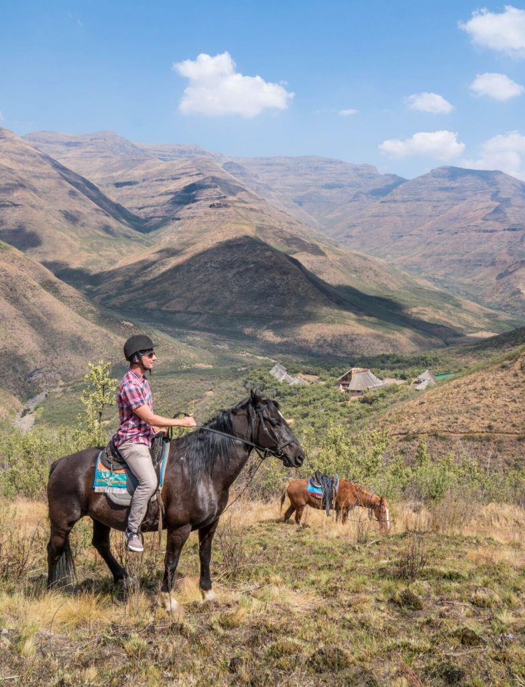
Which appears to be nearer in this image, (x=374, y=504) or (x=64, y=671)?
(x=64, y=671)

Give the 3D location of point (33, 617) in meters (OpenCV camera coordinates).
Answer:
(-2.62, 3.13, 5.37)

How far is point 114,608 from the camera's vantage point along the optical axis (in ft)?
19.6

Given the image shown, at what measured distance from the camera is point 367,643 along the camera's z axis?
5246 millimetres

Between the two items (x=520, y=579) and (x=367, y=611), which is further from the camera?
(x=520, y=579)

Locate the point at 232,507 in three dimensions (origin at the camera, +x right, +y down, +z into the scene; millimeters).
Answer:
(-859, 4776, 13695)

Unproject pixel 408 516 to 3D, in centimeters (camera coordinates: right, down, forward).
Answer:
(383, 452, 1232)

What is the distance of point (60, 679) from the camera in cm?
437

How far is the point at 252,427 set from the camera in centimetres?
675

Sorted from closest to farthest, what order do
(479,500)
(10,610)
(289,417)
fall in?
(10,610) → (479,500) → (289,417)

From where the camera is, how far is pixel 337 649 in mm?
5043

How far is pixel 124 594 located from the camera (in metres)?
6.36

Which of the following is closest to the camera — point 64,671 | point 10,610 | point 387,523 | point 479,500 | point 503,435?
point 64,671

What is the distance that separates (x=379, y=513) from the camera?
11711mm

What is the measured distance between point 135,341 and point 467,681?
5205mm

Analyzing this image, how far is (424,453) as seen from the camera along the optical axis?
106 ft

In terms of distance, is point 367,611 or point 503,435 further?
point 503,435

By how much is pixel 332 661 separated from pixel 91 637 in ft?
8.70

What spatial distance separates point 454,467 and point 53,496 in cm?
3103

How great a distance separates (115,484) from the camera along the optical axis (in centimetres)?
624

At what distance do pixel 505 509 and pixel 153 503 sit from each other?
40.6 ft

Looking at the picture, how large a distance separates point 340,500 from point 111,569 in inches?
293

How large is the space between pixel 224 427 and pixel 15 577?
3.62m
